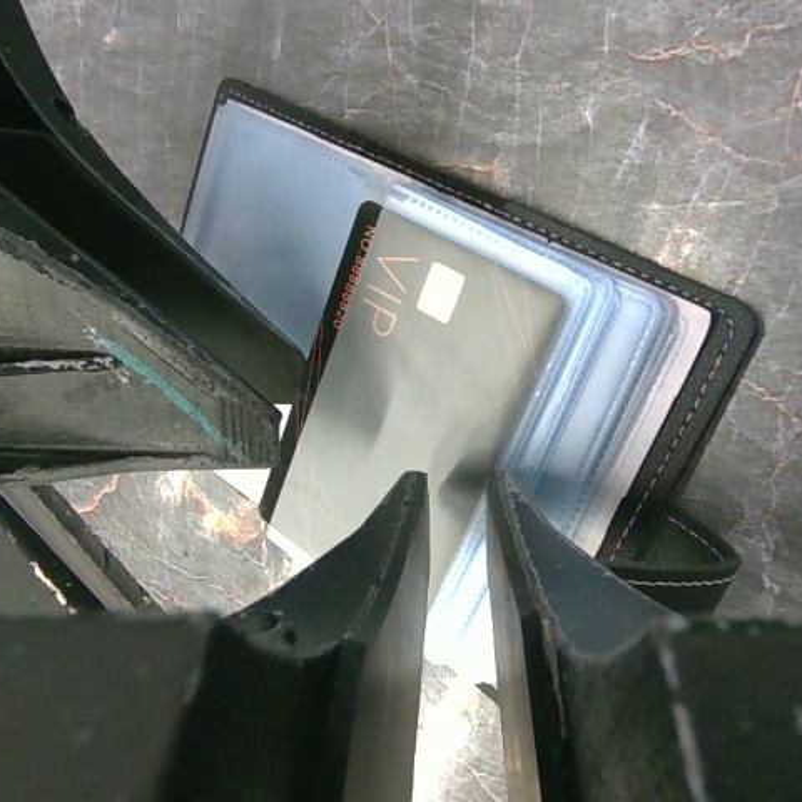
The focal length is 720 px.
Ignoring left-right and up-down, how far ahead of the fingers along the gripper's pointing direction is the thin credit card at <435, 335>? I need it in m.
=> 0.029 m
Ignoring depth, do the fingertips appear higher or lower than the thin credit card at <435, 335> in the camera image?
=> lower
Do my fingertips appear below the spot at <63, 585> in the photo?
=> no
